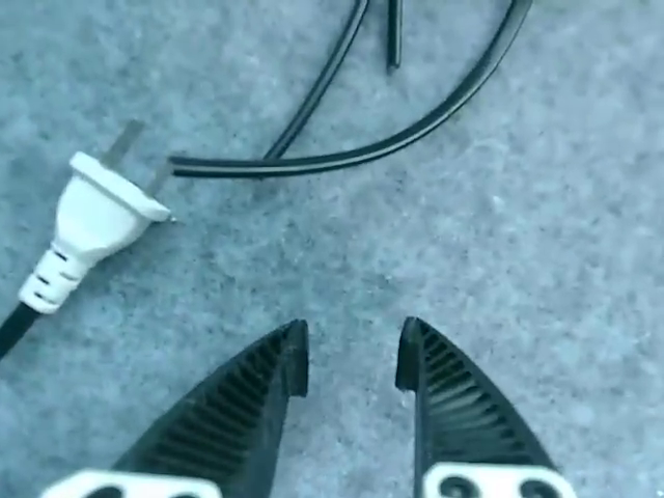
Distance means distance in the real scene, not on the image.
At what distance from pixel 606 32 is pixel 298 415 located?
0.467 feet

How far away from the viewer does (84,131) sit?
0.121 m

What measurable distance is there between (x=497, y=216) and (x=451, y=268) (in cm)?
2.0

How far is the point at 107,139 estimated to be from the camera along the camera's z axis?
0.122 meters

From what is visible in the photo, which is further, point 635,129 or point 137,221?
point 635,129

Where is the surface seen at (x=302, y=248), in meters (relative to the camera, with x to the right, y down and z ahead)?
(-0.011, 0.000, 0.127)

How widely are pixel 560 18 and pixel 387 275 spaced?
0.091m

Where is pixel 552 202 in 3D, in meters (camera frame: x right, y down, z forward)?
(0.060, -0.014, 0.136)

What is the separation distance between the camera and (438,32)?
0.436 ft

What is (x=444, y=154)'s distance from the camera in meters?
0.132

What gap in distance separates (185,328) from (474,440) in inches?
3.04

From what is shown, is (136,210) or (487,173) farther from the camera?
(487,173)

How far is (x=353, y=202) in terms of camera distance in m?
0.129

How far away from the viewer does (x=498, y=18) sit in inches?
5.31

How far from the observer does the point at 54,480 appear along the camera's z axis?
0.119 metres

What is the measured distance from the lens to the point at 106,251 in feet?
0.371

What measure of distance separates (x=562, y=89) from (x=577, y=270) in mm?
53

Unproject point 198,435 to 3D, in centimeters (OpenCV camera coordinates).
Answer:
(-2.6, 3.4, 8.6)

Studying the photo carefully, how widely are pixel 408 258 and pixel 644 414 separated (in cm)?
8.5

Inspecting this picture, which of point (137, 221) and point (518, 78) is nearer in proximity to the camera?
point (137, 221)

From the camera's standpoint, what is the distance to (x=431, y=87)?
0.132m
